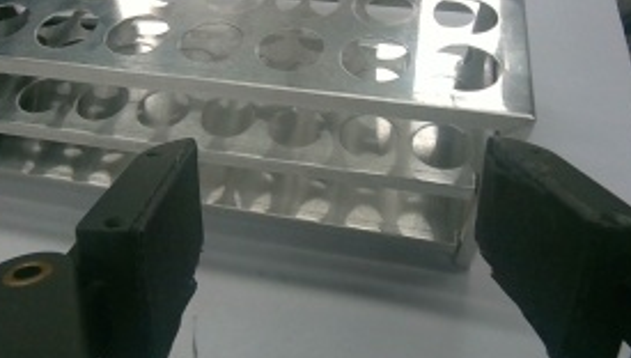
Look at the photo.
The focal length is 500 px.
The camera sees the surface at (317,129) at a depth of 16.8cm.
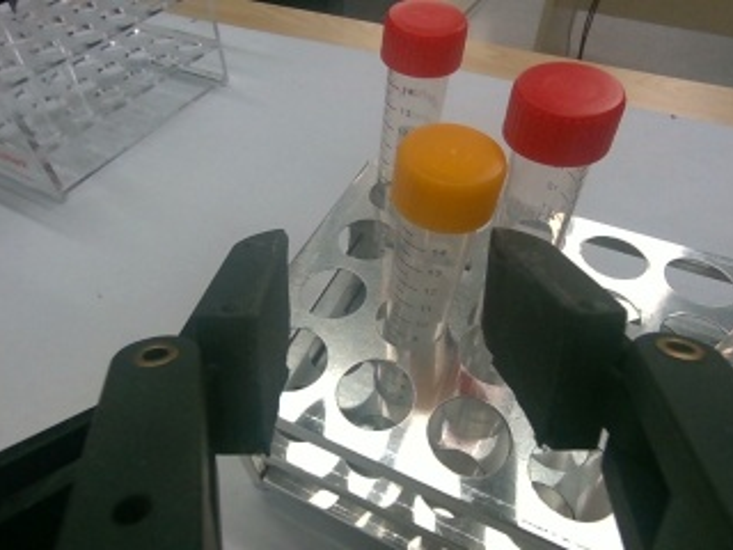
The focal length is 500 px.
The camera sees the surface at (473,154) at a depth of 9.2cm.
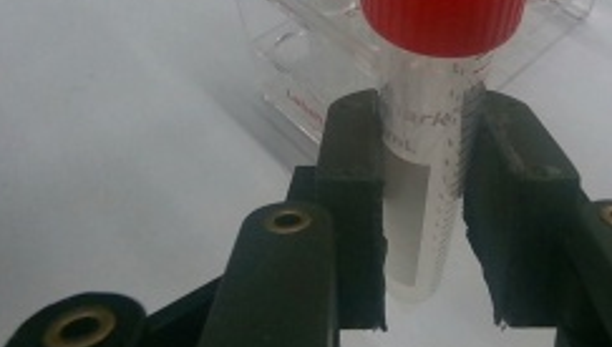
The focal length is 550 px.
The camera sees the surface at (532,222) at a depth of 7.5cm.
